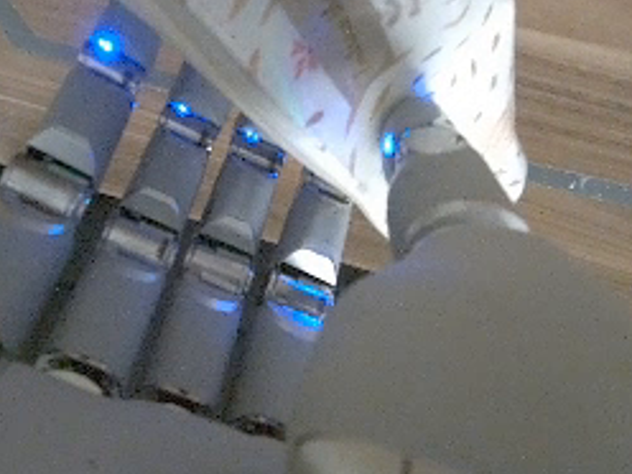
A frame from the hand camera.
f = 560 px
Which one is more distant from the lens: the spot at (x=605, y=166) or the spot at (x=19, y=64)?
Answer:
The spot at (x=19, y=64)
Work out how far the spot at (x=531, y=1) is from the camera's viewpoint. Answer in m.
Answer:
0.173 m
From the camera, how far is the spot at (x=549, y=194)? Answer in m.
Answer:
0.281 m
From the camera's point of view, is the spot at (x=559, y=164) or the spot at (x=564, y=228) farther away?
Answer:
The spot at (x=564, y=228)
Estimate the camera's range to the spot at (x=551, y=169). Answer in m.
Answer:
0.258 m
